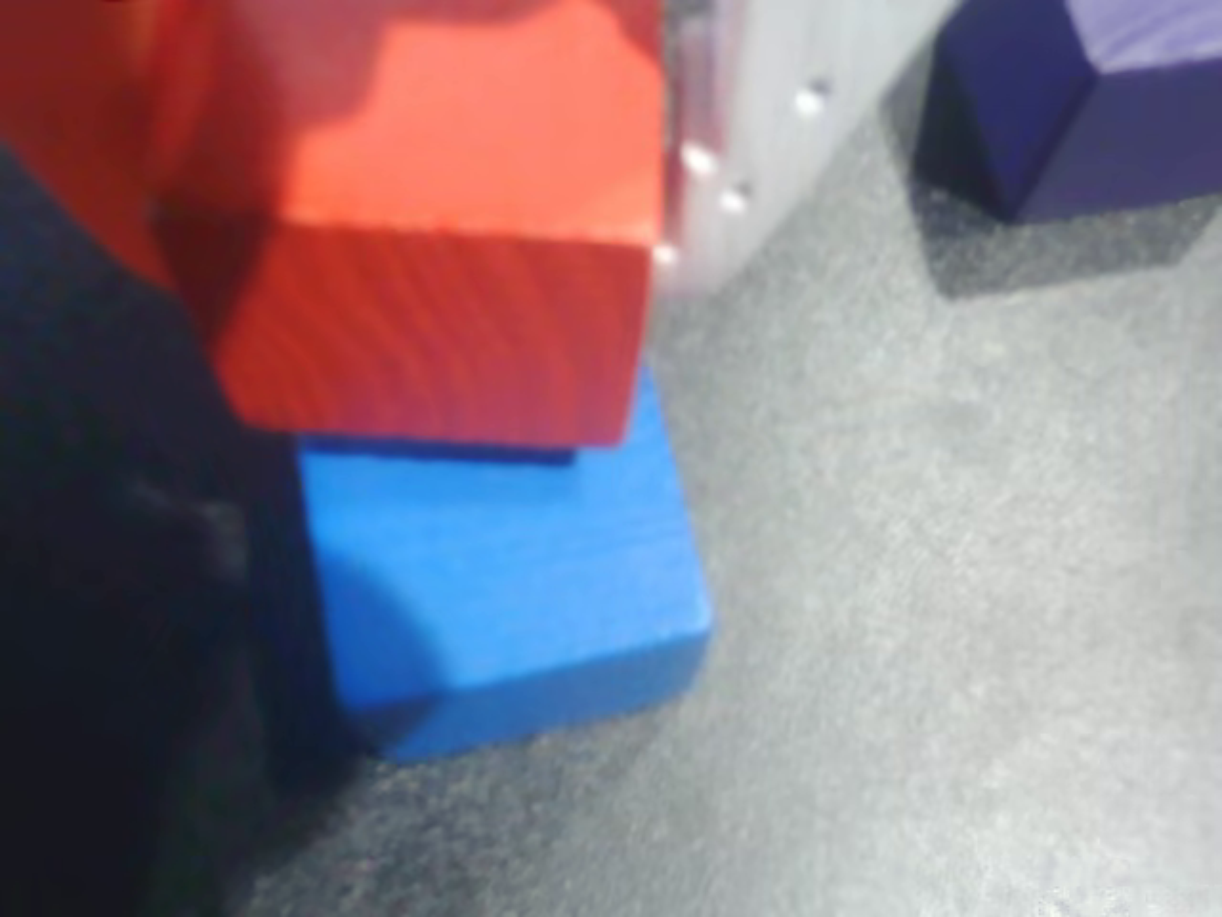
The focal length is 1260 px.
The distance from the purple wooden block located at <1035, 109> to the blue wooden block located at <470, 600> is 8.4cm.
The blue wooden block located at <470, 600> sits 10.6cm from the camera.
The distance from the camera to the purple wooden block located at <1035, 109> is 13.8cm.
